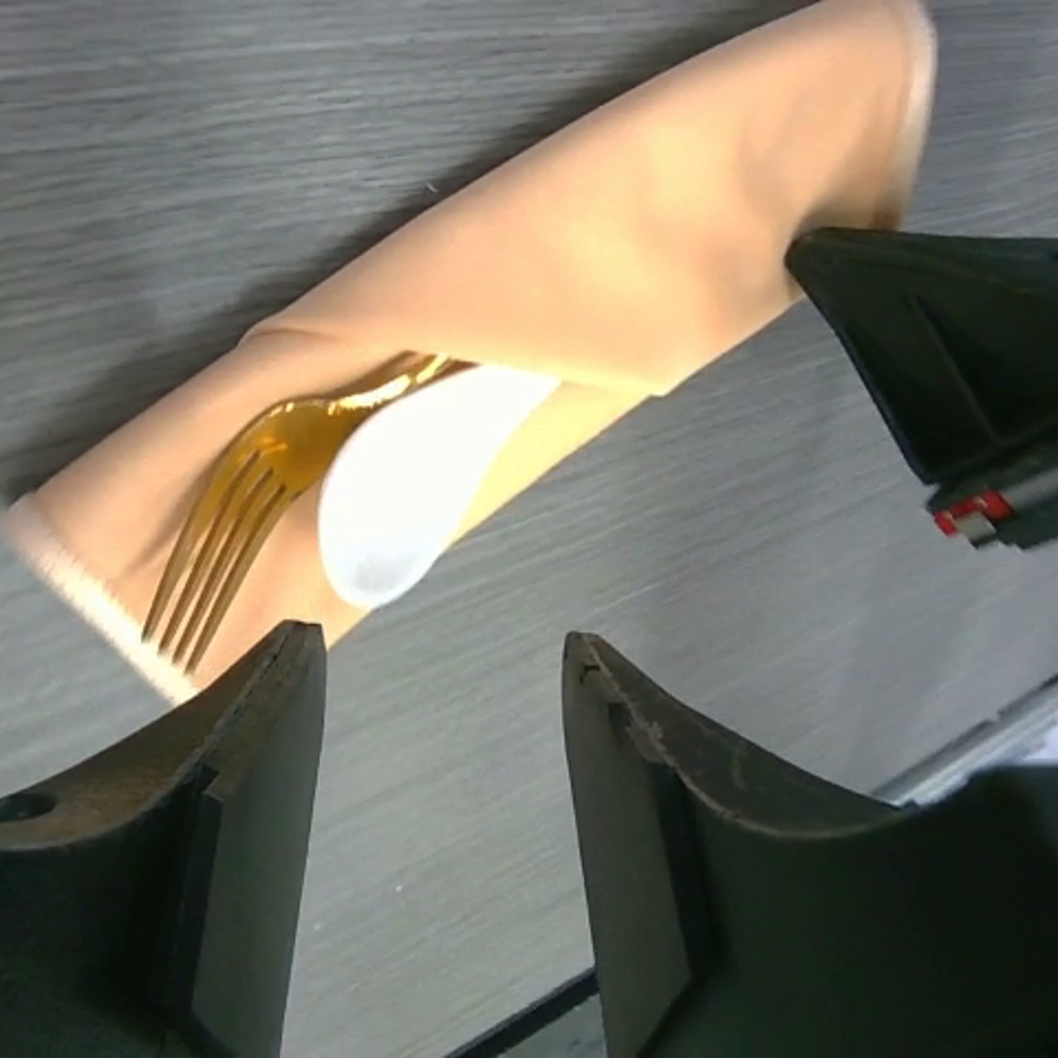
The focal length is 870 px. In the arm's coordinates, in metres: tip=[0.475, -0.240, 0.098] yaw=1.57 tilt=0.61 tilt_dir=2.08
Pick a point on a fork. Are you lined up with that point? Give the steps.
Fork: at (285, 450)
Going straight down, the gripper lands at: (284, 469)
Error right in the picture ~ 0.000 m
Error up in the picture ~ 0.005 m
Picture right, in the arm's axes = (cos(yaw), sin(yaw)) = (cos(1.57), sin(1.57)) = (0.001, 1.000)
Picture up, in the arm's axes = (-sin(yaw), cos(yaw)) = (-1.000, 0.001)
Move = error right * picture right + error up * picture up = 0.000 * (0.001, 1.000) + 0.005 * (-1.000, 0.001) = (-0.005, 0.000) m
Goal = tip + move = (0.475, -0.240) + (-0.005, 0.000) = (0.470, -0.240) m
Distance to move = sqrt((-0.005)**2 + 0.000**2) = 0.005 m
Lined up (within 0.02 m)? 0.005 < 0.02, so yes
